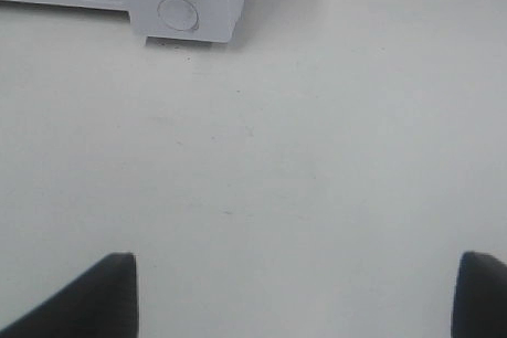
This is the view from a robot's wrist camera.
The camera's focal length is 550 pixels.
[request] How far is the fingertip position from the round button at x=177, y=12?
[A] 16.6 inches
[B] 67.9 inches
[C] 33.6 inches
[D] 8.2 inches
[reply] A
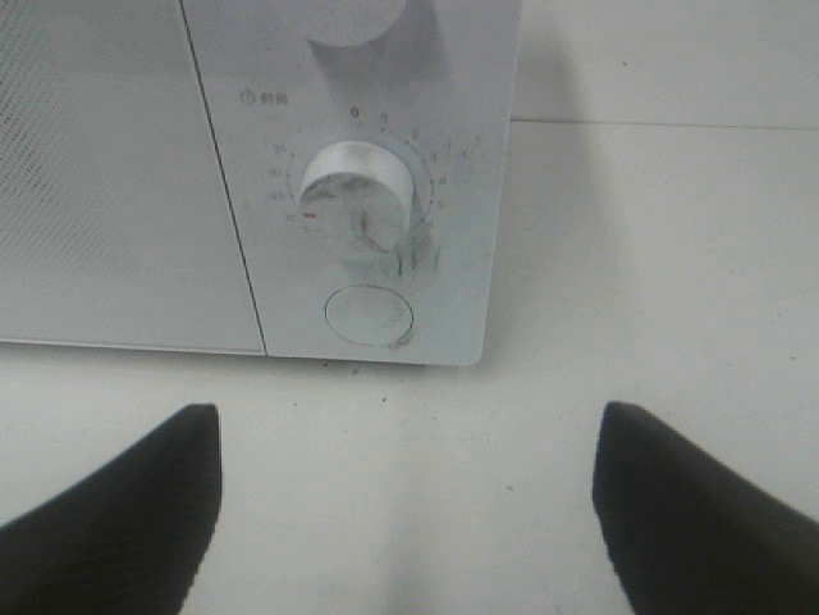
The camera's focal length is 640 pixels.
[request] How far is the fingertip position from the white microwave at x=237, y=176?
[A] 5.1 inches
[B] 3.0 inches
[reply] A
